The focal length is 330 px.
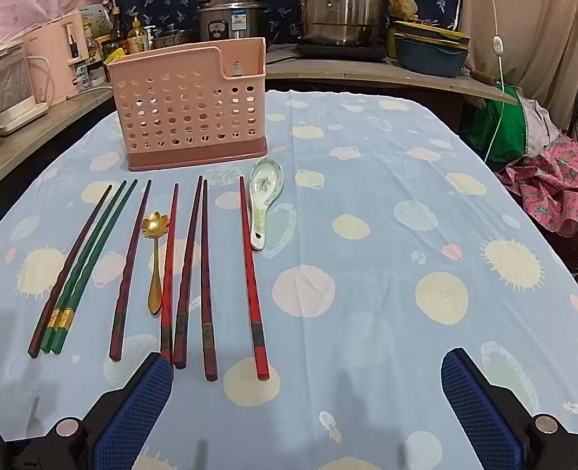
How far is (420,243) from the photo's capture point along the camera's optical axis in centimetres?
28.2

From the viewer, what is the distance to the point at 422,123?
1.773 ft

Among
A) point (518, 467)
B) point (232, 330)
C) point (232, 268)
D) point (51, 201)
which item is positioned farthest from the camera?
point (51, 201)

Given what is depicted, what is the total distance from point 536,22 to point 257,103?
130.5cm

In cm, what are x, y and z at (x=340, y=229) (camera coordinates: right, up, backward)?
(4.6, 0.5, -29.8)

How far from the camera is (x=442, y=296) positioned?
0.234m

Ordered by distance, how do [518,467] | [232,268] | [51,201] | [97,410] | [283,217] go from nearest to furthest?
[518,467] → [97,410] → [232,268] → [283,217] → [51,201]

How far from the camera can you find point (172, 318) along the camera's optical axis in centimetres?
22.3

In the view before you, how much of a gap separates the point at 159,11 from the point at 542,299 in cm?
159.4

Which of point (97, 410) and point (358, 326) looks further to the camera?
point (358, 326)

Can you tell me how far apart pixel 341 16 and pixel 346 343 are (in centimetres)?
97.6

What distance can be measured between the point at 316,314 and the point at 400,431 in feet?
0.320

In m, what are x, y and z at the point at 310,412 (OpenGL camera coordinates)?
(0.011, -0.099, -0.169)

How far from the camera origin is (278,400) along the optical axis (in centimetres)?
17.6

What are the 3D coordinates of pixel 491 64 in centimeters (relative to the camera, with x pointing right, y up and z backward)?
(77.6, 69.1, -101.9)

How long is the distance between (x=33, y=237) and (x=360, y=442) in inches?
14.89

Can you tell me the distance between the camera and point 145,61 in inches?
12.43

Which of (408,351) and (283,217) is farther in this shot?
(283,217)

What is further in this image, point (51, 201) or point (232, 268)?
point (51, 201)

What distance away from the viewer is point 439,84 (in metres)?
0.754

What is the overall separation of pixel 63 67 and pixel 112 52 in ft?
1.299

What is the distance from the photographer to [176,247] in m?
0.285

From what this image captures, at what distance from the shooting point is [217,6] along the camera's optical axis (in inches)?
35.72
